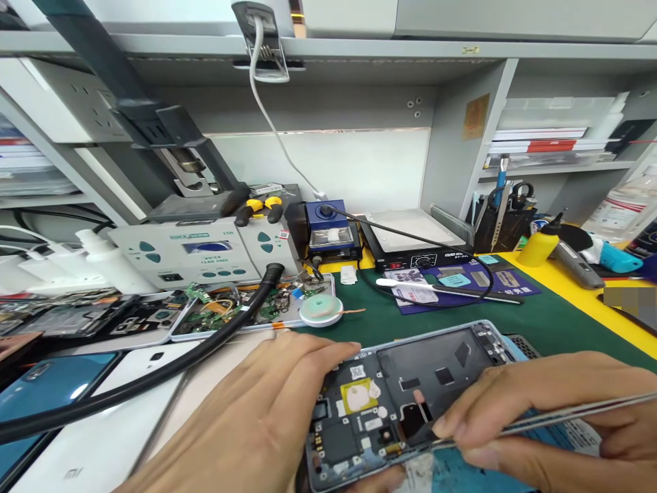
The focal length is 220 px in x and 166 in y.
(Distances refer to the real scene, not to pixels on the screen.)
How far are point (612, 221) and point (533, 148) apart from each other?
0.248 m

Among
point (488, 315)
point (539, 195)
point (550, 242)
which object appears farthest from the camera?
point (539, 195)

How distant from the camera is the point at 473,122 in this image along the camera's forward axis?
11.38 inches

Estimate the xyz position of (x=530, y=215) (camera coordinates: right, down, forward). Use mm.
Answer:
(328, -66, 304)

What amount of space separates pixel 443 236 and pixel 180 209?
36.3cm

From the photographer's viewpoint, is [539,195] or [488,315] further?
[539,195]

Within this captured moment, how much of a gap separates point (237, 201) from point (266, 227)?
9.3cm

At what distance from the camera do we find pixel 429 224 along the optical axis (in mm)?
376

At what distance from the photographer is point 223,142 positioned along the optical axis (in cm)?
48.4

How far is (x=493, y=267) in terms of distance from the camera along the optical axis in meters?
0.308

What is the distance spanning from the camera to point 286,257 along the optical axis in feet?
1.021

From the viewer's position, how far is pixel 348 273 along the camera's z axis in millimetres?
346

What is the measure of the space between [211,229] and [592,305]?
1.650 ft

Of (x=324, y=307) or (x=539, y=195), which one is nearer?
(x=324, y=307)

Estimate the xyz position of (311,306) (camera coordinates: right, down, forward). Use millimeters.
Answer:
(-18, 89, 254)

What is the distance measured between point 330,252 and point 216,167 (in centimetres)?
21.7

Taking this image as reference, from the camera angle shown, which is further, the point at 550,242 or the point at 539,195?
the point at 539,195

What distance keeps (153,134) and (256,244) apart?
182 mm

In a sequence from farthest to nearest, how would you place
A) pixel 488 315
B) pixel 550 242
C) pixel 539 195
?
pixel 539 195 > pixel 550 242 > pixel 488 315

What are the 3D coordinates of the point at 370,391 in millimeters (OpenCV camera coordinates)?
(29, 129, 143)

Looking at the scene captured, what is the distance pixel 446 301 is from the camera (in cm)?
26.2

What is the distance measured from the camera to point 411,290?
28.6 cm

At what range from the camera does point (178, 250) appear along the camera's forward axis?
30.6 centimetres
